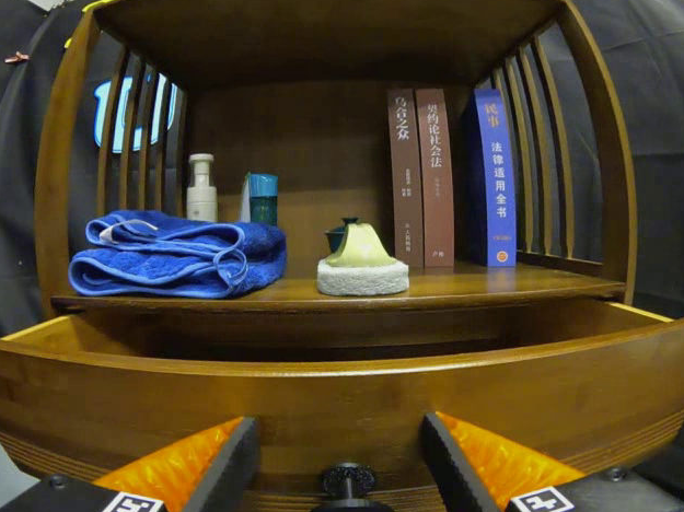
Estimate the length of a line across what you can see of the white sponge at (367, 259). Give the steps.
Real size ≈ 6.1 cm
Opposite edges: (322, 259), (397, 259)
Size in pixels = 397 − 322 = 75 px
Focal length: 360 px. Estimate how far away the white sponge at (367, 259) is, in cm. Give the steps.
Distance = focal length × real size ÷ size in pixels = 360 × 6.1 ÷ 75 = 29.3 cm
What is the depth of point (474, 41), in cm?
37.0
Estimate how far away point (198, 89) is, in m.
0.528
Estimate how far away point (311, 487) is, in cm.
13.8
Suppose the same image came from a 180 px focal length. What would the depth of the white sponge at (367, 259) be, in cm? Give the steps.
Distance = focal length × real size ÷ size in pixels = 180 × 6.1 ÷ 75 = 14.6 cm
